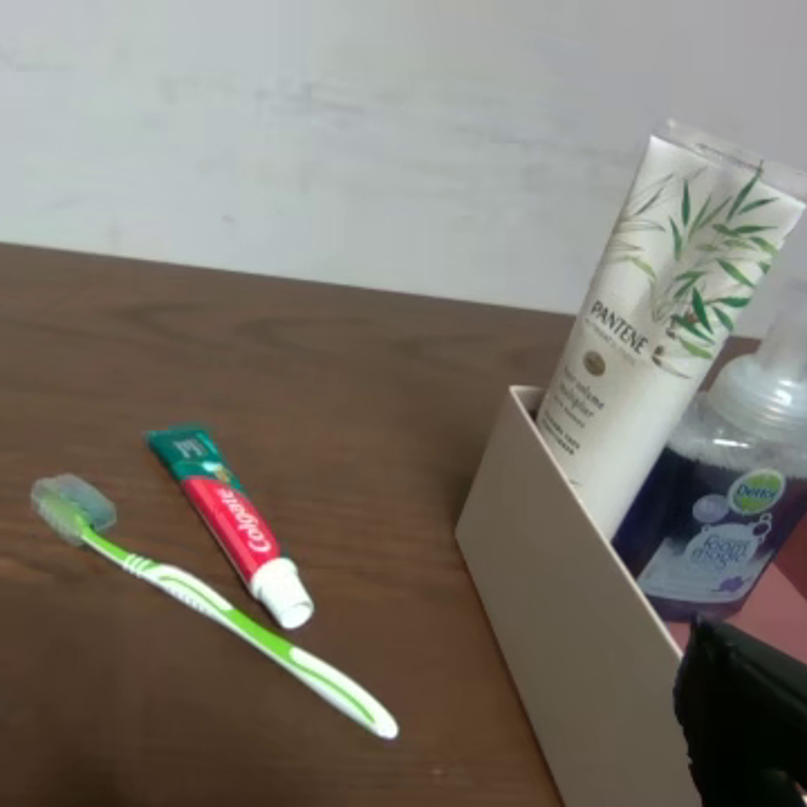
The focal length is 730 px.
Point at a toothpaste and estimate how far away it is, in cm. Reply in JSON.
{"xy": [184, 447], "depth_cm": 37.7}
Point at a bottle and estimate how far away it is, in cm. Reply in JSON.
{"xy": [743, 471], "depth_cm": 29.9}
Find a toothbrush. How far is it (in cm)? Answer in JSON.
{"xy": [75, 507], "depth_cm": 32.6}
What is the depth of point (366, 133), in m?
0.55
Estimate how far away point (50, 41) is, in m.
0.50
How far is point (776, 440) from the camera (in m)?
0.29
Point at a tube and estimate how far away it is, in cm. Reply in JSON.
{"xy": [718, 202], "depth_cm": 23.8}
